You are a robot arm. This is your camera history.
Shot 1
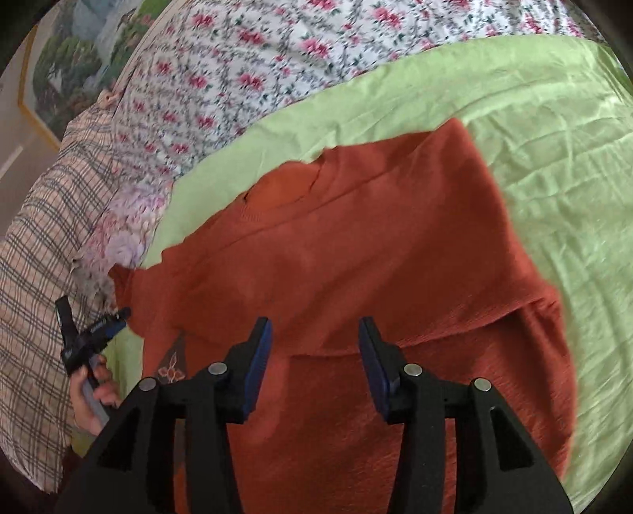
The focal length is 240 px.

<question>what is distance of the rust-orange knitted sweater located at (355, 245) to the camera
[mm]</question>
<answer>202 mm</answer>
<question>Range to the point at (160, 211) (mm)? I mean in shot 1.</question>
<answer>611 mm</answer>
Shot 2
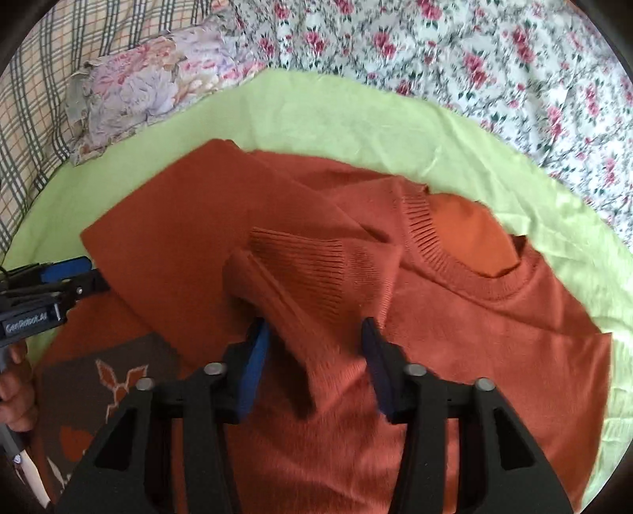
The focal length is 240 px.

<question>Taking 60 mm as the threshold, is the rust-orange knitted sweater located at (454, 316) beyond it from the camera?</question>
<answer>Yes</answer>
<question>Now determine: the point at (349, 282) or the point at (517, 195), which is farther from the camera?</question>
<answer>The point at (517, 195)</answer>
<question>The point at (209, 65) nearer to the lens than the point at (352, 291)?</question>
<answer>No</answer>
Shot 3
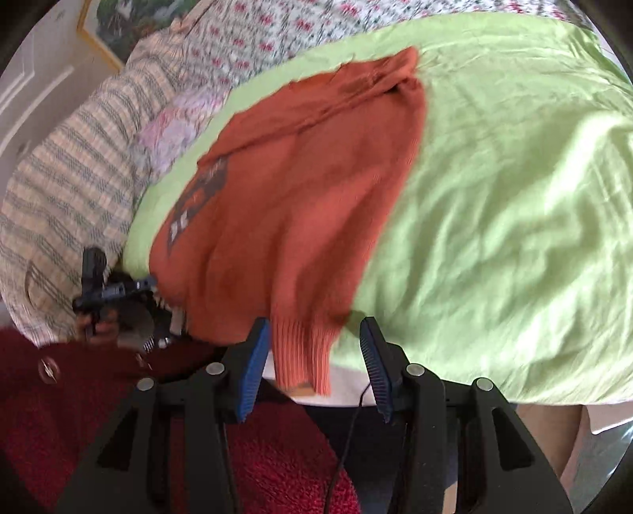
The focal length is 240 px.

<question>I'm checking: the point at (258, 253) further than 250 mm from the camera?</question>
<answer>No</answer>
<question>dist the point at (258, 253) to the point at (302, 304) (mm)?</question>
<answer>64 mm</answer>
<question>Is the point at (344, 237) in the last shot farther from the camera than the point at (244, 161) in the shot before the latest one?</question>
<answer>No</answer>
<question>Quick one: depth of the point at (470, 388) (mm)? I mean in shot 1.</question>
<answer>64 mm</answer>
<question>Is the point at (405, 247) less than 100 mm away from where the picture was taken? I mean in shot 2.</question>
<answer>No</answer>
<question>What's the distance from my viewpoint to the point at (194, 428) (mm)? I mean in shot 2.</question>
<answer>48 mm</answer>
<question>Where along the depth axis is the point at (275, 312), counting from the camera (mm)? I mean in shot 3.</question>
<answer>159 mm</answer>
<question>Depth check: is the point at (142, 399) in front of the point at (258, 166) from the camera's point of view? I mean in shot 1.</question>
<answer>Yes</answer>
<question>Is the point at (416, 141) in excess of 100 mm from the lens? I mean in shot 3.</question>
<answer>Yes</answer>
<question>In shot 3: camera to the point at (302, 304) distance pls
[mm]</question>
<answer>151 mm</answer>
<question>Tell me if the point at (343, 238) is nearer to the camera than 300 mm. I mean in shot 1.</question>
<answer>Yes</answer>
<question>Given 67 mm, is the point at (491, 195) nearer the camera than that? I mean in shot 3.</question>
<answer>No</answer>
